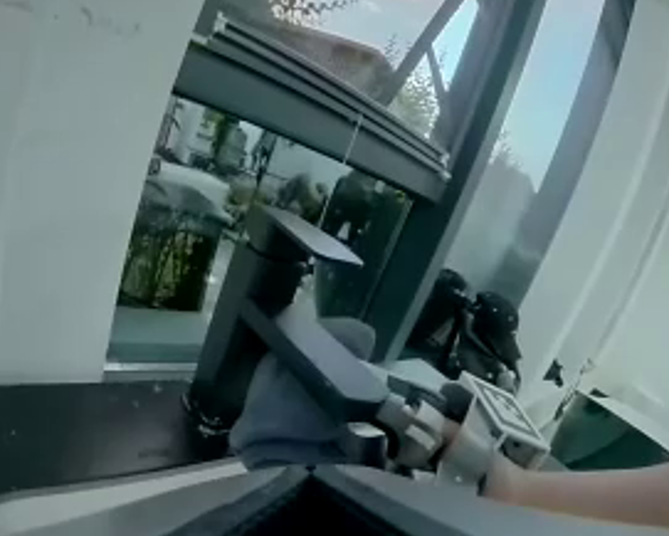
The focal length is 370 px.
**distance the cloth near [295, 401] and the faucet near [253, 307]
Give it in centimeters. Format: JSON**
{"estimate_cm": 7.1}

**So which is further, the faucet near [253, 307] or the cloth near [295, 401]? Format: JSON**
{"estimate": "faucet"}

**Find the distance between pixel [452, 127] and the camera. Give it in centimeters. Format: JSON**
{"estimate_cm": 91.9}

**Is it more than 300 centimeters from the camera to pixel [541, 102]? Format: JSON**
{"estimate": false}

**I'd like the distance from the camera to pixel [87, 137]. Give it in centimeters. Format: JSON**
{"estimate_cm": 22.1}

